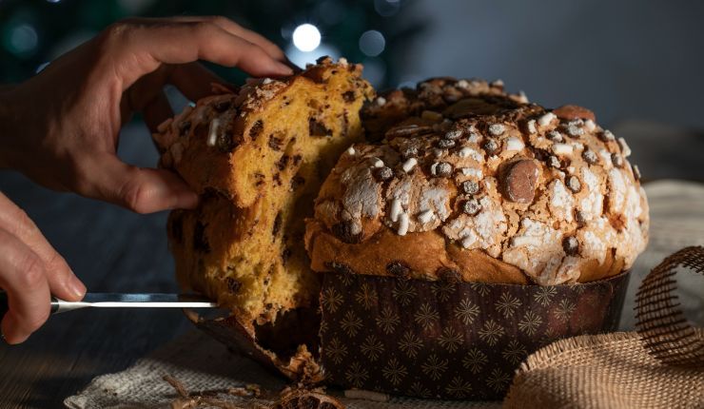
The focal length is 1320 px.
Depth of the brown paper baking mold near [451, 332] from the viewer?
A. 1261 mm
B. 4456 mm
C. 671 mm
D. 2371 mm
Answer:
C.
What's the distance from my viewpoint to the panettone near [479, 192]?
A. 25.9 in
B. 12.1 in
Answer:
A.
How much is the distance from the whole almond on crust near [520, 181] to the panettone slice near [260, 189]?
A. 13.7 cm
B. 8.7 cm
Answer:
A.
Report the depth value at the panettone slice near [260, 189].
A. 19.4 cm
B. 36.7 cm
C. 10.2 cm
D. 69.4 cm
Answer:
D.
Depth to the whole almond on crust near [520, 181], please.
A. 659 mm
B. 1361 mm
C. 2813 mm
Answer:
A.
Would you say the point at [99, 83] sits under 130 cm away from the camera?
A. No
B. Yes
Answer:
B.
